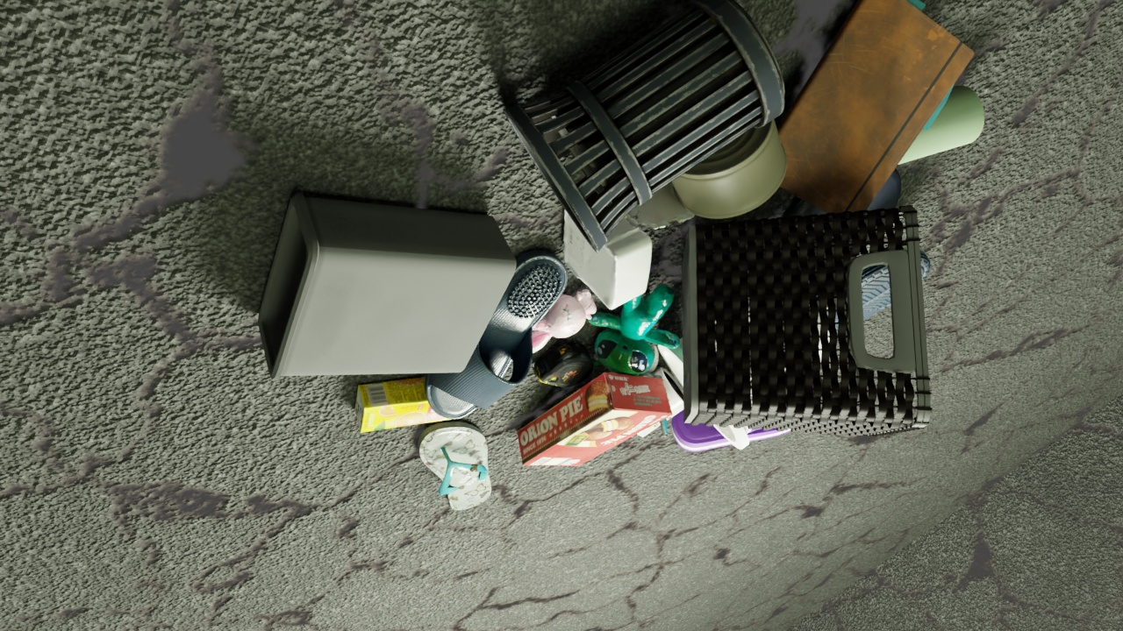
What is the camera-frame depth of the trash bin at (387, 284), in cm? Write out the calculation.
Opposite edges: (265, 284), (509, 284)
True size parallel to the image plane ≈ 26.1 cm
Size in the image = 509 - 265 = 244 px
Focal length ≈ 810 px
Distance from the camera = focal length × true size / size in the image = 810 × 26.1 / 244 = 86.6 cm
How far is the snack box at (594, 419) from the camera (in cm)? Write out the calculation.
Opposite edges: (520, 454), (664, 383)
True size parallel to the image plane ≈ 23.9 cm
Size in the image = √((664 - 520)² + (454 - 383)²) = 161 px
Distance from the camera = focal length × true size / size in the image = 810 × 23.9 / 161 = 120.2 cm
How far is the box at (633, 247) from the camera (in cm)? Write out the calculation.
Opposite edges: (563, 251), (693, 215)
True size parallel to the image plane ≈ 15.8 cm
Size in the image = √((693 - 563)² + (251 - 215)²) = 135 px
Distance from the camera = focal length × true size / size in the image = 810 × 15.8 / 135 = 94.8 cm
